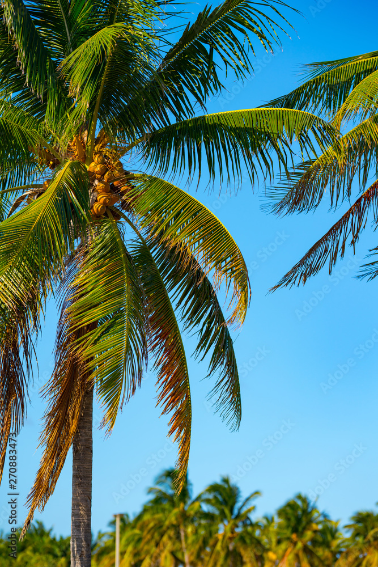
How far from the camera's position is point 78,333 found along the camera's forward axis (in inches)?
324

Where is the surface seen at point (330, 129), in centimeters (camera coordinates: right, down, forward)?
(187, -204, 765)

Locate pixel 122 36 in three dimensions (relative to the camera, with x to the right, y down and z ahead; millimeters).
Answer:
(-810, -3022, 7051)

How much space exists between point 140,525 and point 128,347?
32.3m

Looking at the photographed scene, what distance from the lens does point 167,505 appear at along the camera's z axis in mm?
34031

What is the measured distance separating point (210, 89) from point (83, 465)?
19.8ft

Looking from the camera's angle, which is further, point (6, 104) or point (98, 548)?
point (98, 548)

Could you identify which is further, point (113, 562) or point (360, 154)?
point (113, 562)

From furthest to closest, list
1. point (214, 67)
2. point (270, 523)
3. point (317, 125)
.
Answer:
point (270, 523) > point (214, 67) > point (317, 125)

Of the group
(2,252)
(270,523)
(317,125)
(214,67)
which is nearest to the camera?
(2,252)

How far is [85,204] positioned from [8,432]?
11.3 ft

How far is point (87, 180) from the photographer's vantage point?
782 centimetres

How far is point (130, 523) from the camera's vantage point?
38.8m

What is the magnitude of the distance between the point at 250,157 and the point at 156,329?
2871 millimetres

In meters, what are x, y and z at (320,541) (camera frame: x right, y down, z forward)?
(8.17, 16.04, 35.88)

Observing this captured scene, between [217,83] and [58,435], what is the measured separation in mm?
5885

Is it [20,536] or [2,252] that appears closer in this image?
[2,252]

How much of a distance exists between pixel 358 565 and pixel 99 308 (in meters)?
34.3

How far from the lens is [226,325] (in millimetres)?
8141

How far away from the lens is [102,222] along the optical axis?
27.0 feet

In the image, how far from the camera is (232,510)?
111 ft

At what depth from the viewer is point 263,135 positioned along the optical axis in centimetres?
830

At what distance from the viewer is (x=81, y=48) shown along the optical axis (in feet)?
22.9
